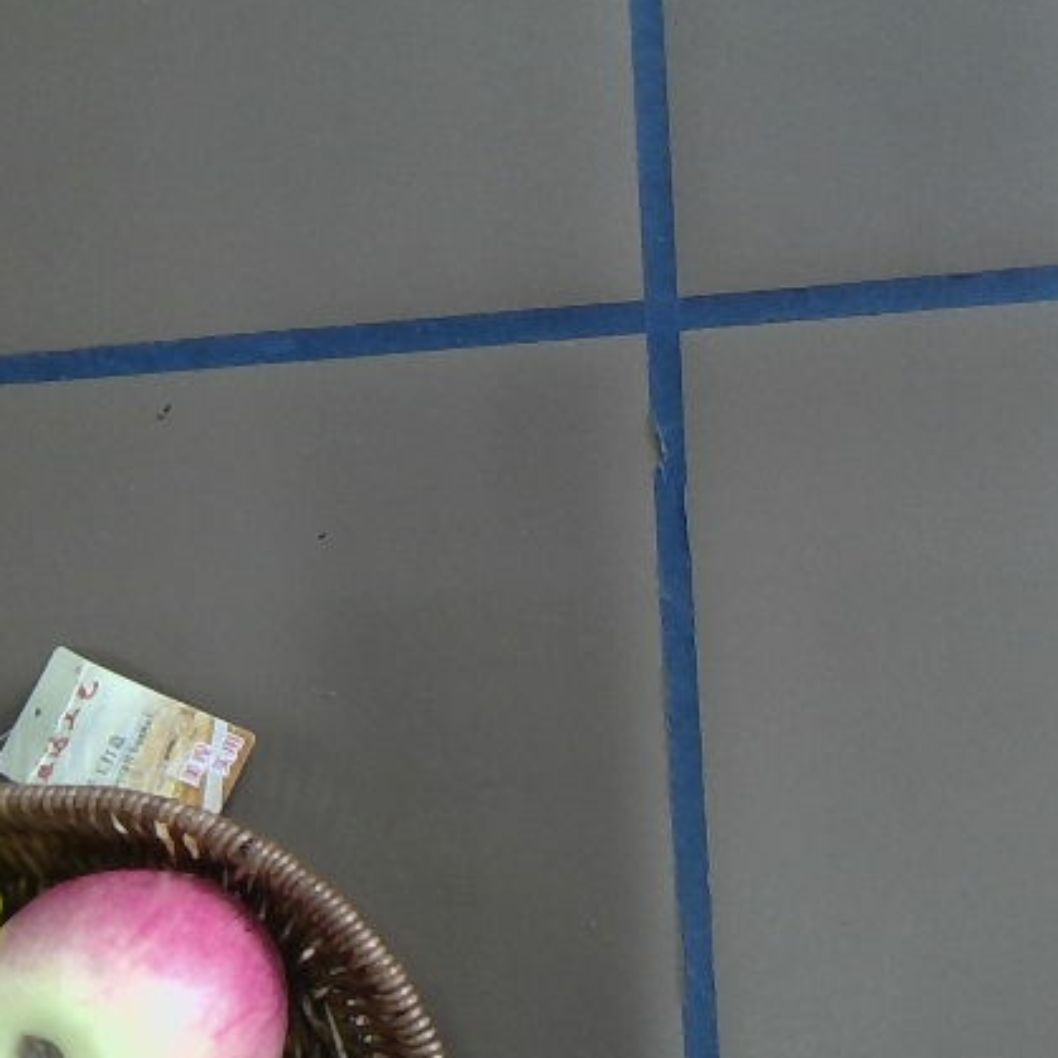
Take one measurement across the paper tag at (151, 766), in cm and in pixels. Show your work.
Physical size ≈ 7.2 cm
Endpoints: (23, 708), (225, 799)
Size in the image = sqrt((225 - 23)^2 + (799 - 708)^2) = 222 px
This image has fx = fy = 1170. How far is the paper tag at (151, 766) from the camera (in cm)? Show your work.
Depth = focal length * physical size / size in the image = 1170 * 7.2 / 222 = 37.9 cm
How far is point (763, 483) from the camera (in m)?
0.348
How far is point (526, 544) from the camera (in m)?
0.356
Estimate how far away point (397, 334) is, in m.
0.361
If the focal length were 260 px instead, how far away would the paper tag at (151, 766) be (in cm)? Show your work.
Depth = focal length * physical size / size in the image = 260 * 7.2 / 222 = 8.4 cm
